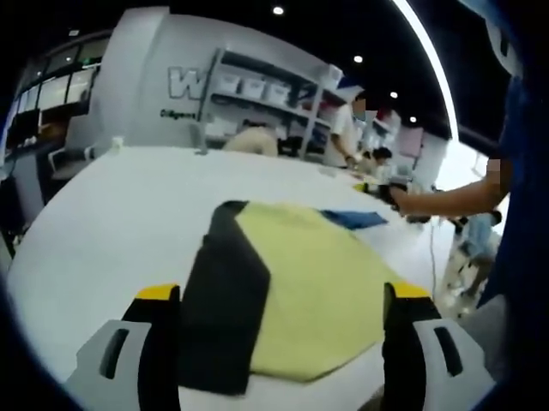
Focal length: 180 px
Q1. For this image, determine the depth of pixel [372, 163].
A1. 2042mm

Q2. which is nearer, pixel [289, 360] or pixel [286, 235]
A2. pixel [289, 360]

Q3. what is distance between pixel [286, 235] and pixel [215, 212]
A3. 164mm

